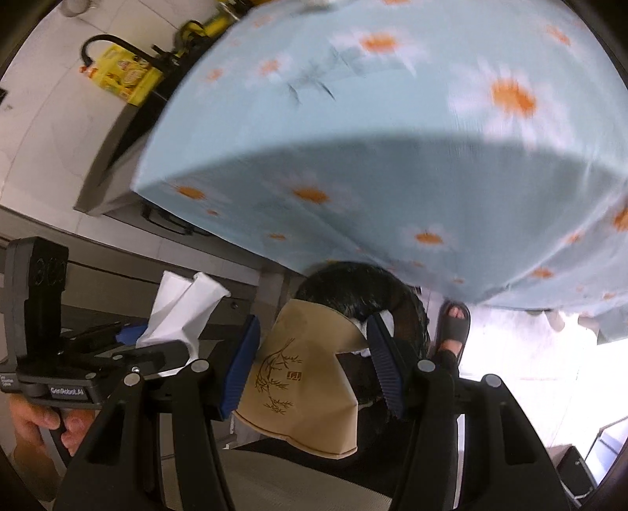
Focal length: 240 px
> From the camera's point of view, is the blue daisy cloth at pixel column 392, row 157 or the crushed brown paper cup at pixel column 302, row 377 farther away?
the crushed brown paper cup
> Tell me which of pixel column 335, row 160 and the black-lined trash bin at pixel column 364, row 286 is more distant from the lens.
the black-lined trash bin at pixel column 364, row 286
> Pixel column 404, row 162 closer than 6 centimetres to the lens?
no
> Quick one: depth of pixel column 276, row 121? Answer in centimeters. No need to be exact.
roughly 11 centimetres
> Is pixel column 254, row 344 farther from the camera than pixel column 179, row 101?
no
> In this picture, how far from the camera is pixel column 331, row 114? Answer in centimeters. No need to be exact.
roughly 9 centimetres
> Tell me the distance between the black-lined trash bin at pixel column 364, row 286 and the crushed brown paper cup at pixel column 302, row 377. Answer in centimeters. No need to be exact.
roughly 37 centimetres
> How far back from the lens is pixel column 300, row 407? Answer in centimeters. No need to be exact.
roughly 10 centimetres
